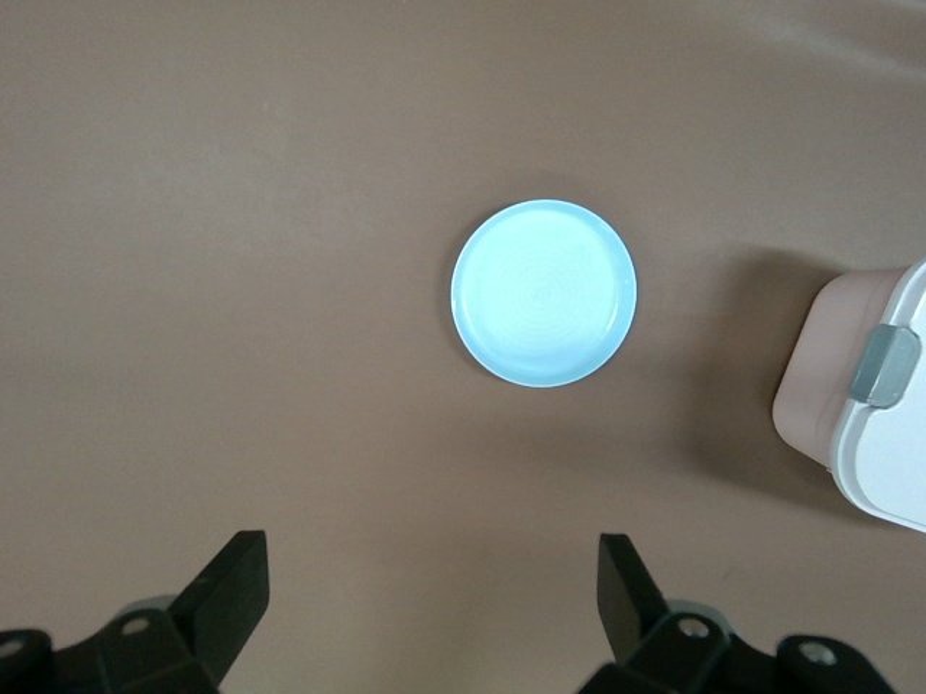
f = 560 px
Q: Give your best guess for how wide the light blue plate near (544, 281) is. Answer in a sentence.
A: The light blue plate near (544, 281) measures 187 millimetres across.
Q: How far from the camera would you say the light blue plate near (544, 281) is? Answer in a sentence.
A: As far as I can tell, the light blue plate near (544, 281) is 571 millimetres from the camera.
